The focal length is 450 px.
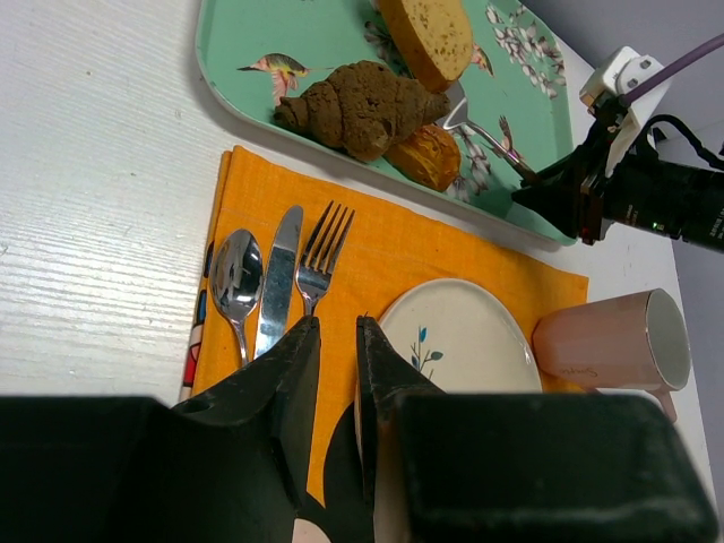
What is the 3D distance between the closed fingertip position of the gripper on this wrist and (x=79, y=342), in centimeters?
15.0

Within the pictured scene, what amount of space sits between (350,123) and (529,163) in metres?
0.289

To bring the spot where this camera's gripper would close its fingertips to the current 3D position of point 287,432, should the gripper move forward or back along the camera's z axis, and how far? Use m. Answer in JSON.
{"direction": "back", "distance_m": 0.073}

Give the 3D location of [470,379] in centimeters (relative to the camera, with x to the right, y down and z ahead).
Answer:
(9.6, 8.6, 36.5)

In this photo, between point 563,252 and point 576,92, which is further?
point 576,92

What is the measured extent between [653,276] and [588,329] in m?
0.356

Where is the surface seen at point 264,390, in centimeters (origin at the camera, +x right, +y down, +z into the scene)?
(-1.7, 2.1, 8.3)

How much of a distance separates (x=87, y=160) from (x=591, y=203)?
36.2cm

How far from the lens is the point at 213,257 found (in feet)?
0.860

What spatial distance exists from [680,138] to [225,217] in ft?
2.937

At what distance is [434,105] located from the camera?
0.316 m

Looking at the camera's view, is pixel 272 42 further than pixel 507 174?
No

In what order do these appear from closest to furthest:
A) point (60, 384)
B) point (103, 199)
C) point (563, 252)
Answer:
point (60, 384), point (103, 199), point (563, 252)

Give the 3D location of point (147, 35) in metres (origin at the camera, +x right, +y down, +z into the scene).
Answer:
(-0.127, -0.149, 0.272)

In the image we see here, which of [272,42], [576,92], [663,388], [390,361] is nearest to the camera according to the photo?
[390,361]

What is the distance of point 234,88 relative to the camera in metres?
0.296

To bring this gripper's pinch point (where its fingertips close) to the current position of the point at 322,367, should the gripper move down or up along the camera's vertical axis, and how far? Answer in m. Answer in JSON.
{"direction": "down", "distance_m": 0.044}

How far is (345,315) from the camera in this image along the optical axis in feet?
1.028

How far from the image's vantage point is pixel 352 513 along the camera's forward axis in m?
0.286

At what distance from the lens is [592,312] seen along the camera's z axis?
1.300 ft

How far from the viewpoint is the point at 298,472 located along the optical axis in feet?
0.295

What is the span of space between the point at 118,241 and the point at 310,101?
5.98 inches

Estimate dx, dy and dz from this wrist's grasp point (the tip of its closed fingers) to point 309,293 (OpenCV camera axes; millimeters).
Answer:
(-24, -5, 151)

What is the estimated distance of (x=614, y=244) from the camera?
0.597m

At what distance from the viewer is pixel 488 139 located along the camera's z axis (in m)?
0.462

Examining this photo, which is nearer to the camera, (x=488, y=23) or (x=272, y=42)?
(x=272, y=42)

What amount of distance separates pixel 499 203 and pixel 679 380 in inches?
8.65
